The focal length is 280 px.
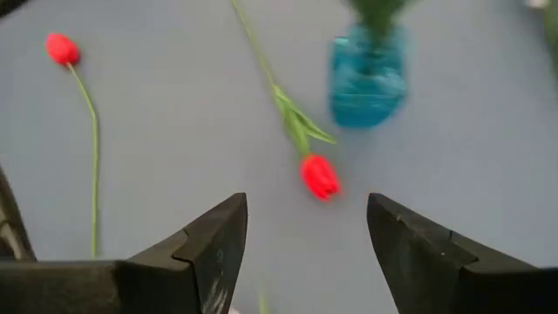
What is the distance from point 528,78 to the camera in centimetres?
33.3

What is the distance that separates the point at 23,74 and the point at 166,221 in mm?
342

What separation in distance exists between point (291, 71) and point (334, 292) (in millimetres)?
268

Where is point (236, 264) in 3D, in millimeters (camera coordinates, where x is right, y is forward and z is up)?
(-15, 89, -34)

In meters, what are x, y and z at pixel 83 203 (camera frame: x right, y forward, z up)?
(-0.250, 0.348, -0.057)

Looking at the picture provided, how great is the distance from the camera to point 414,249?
74 millimetres

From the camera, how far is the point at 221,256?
2.88 inches

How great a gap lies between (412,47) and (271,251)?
31.0cm

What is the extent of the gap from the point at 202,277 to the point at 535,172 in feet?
1.228

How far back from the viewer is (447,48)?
0.358 metres

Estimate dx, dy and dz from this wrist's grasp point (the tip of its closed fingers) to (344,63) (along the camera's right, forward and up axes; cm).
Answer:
(4.4, 14.1, 10.2)

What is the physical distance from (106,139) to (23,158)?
0.119 m

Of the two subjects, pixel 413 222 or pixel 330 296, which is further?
pixel 330 296

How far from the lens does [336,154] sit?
0.331 meters

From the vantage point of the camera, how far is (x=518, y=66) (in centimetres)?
33.9

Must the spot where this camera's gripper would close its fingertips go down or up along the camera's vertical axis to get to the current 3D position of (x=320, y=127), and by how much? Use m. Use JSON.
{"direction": "up", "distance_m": 0.055}

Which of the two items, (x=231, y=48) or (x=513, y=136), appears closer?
(x=513, y=136)

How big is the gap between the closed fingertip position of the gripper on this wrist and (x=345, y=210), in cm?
21.3

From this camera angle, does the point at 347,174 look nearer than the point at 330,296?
No

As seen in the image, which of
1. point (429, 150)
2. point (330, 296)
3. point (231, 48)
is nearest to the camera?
point (330, 296)

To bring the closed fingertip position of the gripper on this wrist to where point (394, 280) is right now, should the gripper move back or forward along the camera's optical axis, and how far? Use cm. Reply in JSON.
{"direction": "back", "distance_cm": 2.3}

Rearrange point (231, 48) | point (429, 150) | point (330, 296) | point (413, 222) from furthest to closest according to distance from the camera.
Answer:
point (231, 48), point (429, 150), point (330, 296), point (413, 222)

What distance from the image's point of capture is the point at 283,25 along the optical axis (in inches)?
15.67

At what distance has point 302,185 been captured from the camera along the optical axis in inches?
12.76

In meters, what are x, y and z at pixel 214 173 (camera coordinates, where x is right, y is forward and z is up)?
(-0.084, 0.341, -0.019)

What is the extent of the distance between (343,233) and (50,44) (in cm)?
48.0

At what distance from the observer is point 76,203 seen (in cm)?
34.9
